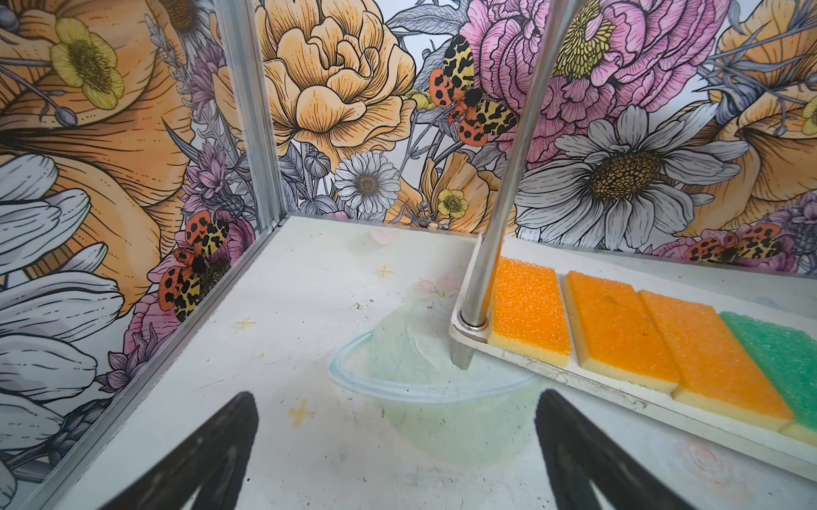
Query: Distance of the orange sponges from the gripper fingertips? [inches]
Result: About 9.2in.
